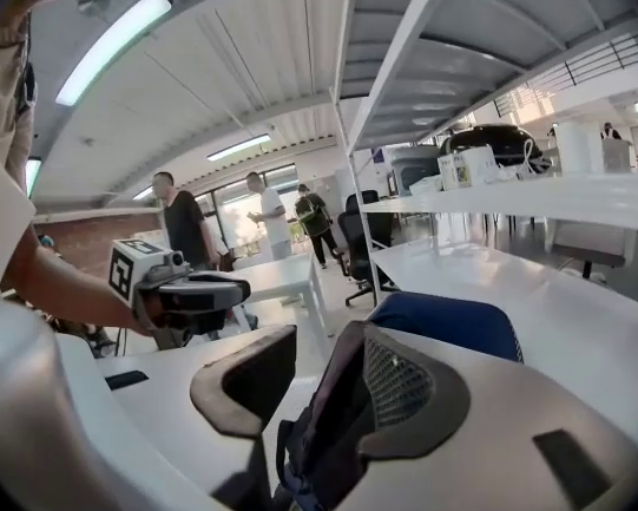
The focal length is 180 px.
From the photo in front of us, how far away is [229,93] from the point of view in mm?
1666

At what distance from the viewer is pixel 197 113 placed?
1.81 m

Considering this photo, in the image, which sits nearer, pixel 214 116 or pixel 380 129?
pixel 380 129

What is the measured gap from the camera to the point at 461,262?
30.85 inches

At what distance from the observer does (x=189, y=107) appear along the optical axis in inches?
64.02

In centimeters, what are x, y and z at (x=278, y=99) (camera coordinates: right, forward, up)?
(-63.4, 210.2, 233.8)

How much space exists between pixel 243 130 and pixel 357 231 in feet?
8.32

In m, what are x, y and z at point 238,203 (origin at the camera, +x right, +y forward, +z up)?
(-2.304, 4.726, 1.456)

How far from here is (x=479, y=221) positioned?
2485mm

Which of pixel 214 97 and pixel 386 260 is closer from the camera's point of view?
pixel 386 260

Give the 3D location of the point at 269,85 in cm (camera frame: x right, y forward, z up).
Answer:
(-68.8, 173.7, 223.7)

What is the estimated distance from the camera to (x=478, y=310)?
25.3 centimetres

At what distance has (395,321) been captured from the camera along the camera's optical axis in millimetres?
341

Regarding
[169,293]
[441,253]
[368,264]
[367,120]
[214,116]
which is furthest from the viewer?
[214,116]

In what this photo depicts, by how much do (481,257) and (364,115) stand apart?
3.046 ft

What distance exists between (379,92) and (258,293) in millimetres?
997

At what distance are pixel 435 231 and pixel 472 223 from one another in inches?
90.04

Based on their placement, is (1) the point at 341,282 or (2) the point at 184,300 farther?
(1) the point at 341,282

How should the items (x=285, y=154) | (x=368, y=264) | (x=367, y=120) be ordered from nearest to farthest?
(x=367, y=120), (x=368, y=264), (x=285, y=154)

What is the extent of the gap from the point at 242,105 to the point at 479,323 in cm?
324.5

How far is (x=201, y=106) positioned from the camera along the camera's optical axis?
1704mm

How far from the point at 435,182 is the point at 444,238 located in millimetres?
974

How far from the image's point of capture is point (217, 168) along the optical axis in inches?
161.61
